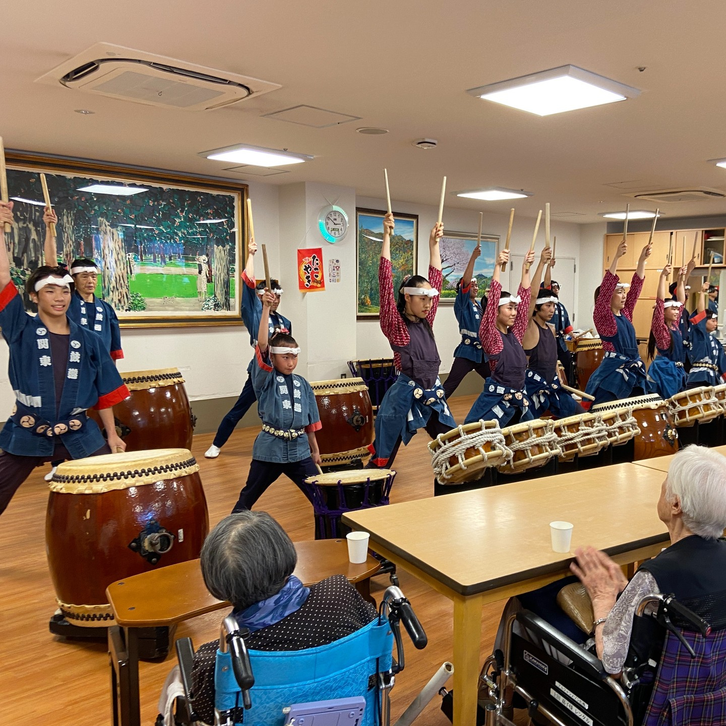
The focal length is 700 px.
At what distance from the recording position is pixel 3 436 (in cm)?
306

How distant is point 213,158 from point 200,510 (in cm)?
362

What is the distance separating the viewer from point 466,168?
19.7 feet

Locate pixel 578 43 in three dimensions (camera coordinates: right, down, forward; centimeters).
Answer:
(92, -137, 301)

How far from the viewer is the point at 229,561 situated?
136 centimetres

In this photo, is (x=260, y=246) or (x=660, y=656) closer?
(x=660, y=656)

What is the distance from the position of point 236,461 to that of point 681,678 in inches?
177

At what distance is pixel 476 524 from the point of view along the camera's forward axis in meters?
2.02

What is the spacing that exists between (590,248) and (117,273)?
24.8ft

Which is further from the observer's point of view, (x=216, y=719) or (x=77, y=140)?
(x=77, y=140)

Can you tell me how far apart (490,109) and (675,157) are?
2.37 metres

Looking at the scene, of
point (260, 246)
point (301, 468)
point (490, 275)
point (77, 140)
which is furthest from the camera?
point (490, 275)

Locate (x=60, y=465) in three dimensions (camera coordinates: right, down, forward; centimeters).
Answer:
(-111, 37, 257)

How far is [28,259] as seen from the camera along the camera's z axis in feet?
18.0

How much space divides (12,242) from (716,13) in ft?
16.0

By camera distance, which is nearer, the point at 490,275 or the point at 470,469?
the point at 470,469

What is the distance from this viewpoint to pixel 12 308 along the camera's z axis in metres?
3.05

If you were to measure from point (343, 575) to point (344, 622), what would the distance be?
0.43 meters

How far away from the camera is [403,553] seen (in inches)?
70.9

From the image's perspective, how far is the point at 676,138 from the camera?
4.97 meters

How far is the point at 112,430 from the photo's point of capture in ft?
10.8

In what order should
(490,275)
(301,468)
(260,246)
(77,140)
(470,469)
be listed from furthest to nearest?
(490,275)
(260,246)
(77,140)
(301,468)
(470,469)

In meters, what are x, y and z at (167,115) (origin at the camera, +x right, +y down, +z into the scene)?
(-1.18, -1.49, 4.23)
